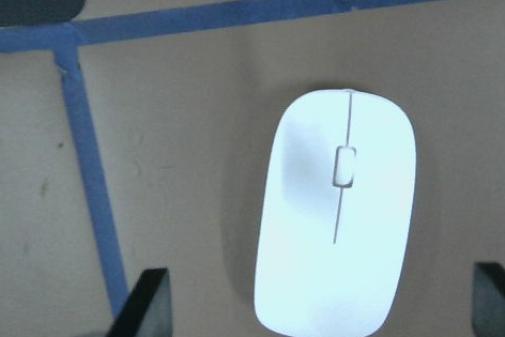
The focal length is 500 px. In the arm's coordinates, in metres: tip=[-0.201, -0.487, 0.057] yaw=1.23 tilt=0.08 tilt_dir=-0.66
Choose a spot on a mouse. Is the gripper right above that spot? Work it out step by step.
Mouse: at (335, 213)
Spot straight below the gripper: (313, 223)
Error right in the picture ≈ 0.009 m
Error up in the picture ≈ 0.004 m
Picture right, in the arm's axes = (cos(yaw), sin(yaw)) = (cos(1.23), sin(1.23)) = (0.334, 0.942)
Picture up, in the arm's axes = (-sin(yaw), cos(yaw)) = (-0.942, 0.334)
Move = error right × picture right + error up × picture up = 0.009 × (0.334, 0.942) + 0.004 × (-0.942, 0.334) = (-0.001, 0.010) m
New position = tip + move = (-0.201, -0.487) + (-0.001, 0.010) = (-0.202, -0.477) m
Distance to move = √((-0.001)² + 0.010²) = 0.010 m
Lined up (within 0.02 m)? 0.010 < 0.02, so yes
